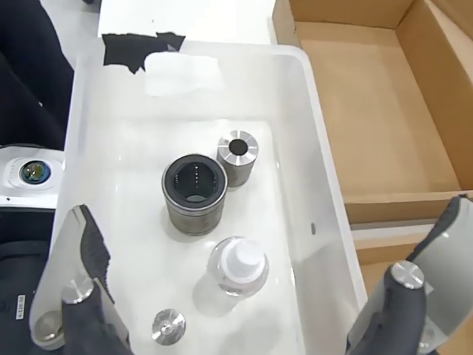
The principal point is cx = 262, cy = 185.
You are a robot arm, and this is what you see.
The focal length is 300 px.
<question>Report x, y, z in centimeters for the smaller grey cylinder, relative to the camera, with axes x right, y down, z forward.</question>
<answer>[-1.7, -2.7, 27.5]</answer>
<question>Report the vector from the camera to the small silver disc as three numbers in centimeters, with axes x right, y down, z forward.</question>
<answer>[-6.4, 10.0, 21.4]</answer>
